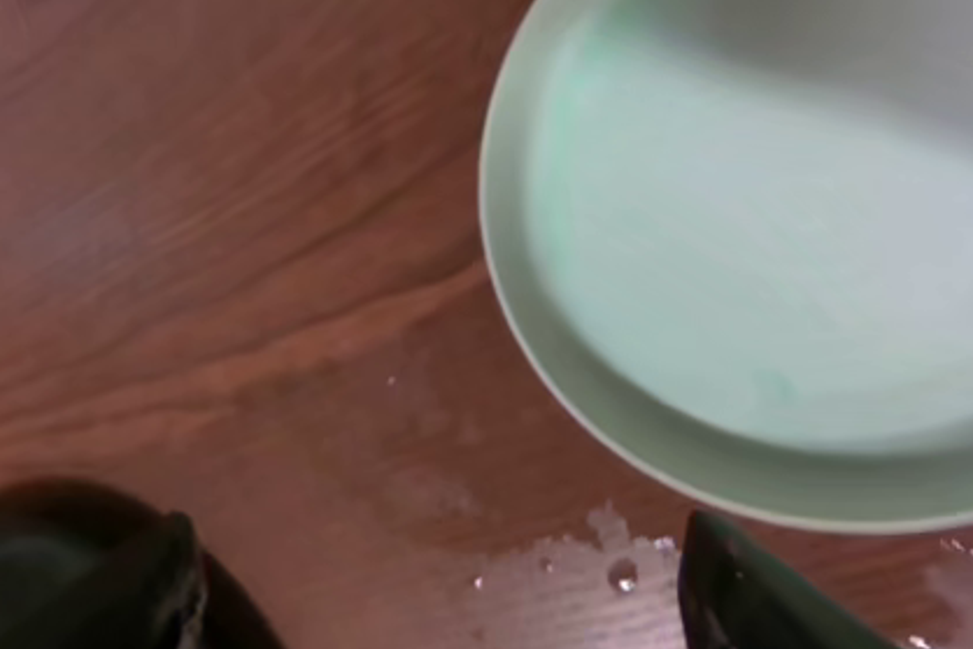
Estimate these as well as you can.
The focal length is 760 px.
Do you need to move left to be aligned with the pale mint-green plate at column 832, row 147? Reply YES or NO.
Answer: NO.
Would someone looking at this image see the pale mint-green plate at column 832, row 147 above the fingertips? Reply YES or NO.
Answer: YES.
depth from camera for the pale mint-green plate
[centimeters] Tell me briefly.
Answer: 21.1 cm, roughly.
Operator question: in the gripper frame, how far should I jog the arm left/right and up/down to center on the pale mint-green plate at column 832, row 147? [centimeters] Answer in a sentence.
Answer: You'd move 11.2 cm right and 2.2 cm up.
